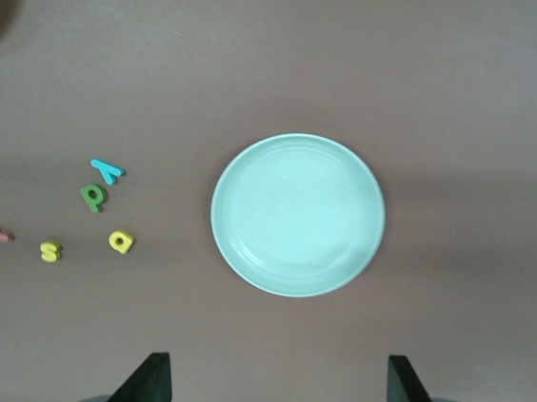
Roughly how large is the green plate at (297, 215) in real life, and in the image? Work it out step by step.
True span ≈ 20.0 cm
Opposite edges: (210, 215), (385, 215)
Apparent span = 385 − 210 = 175 px
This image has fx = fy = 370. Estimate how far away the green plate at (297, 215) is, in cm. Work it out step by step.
Distance from the camera = focal length × true span / apparent span = 370 × 20.0 / 175 = 42.3 cm
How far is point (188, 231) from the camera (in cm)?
45.9
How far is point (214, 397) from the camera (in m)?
0.546
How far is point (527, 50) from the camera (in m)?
0.389
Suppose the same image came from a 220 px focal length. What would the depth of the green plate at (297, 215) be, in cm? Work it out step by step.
Distance from the camera = focal length × true span / apparent span = 220 × 20.0 / 175 = 25.1 cm
